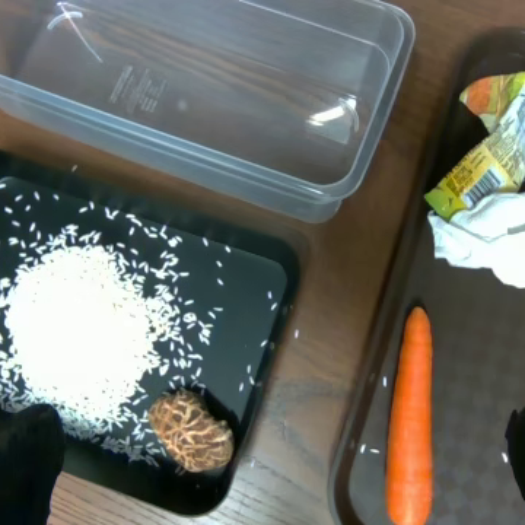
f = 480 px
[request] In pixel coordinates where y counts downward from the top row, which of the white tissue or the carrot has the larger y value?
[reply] the carrot
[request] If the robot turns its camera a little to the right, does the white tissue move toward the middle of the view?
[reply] yes
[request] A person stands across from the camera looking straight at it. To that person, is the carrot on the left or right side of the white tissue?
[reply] right
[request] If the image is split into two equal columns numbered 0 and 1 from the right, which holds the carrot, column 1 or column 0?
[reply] column 0
